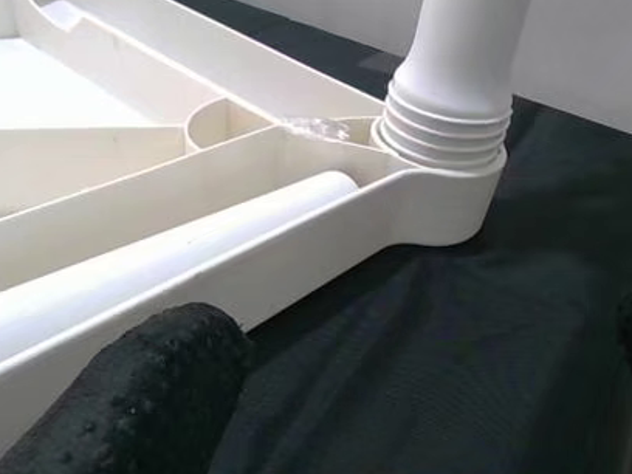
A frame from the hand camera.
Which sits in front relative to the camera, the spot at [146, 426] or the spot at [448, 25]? The spot at [146, 426]
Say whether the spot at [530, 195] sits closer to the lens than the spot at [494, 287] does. No
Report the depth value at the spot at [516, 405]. 8.9 inches
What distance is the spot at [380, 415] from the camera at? 8.6 inches
